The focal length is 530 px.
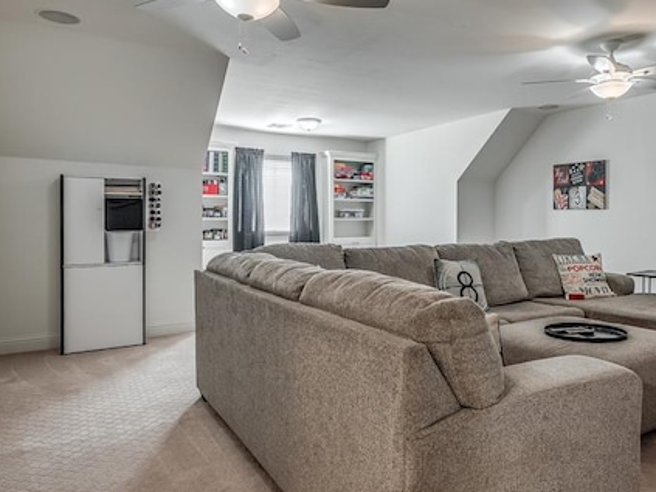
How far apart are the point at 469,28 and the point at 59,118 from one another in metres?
3.15

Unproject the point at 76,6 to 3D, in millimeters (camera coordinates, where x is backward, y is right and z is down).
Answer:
(-3139, -1466, -1405)

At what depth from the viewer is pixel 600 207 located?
5524mm

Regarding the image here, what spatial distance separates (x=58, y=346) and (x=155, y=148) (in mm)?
1840

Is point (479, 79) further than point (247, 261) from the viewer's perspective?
Yes

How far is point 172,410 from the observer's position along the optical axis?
316cm

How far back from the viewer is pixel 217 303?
2791 millimetres

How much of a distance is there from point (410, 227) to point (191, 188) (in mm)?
3383

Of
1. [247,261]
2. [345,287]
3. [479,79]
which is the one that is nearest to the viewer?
[345,287]

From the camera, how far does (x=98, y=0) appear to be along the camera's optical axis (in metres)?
3.03

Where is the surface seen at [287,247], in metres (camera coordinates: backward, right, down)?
(-3.67, -0.27, 0.01)

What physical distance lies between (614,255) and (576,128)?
148cm

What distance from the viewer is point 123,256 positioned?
15.1 feet

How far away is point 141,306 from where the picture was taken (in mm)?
4672

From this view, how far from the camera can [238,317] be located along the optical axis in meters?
2.49

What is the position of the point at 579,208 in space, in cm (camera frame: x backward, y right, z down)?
(-576, 283, -42)

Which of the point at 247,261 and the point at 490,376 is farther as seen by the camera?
the point at 247,261

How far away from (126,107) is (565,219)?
4732 millimetres

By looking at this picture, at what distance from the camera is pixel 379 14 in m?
3.10

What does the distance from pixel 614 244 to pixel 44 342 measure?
5.50 meters

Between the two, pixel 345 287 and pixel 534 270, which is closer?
pixel 345 287

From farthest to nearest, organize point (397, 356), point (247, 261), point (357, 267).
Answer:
point (357, 267), point (247, 261), point (397, 356)

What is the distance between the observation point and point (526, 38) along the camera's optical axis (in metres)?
3.43
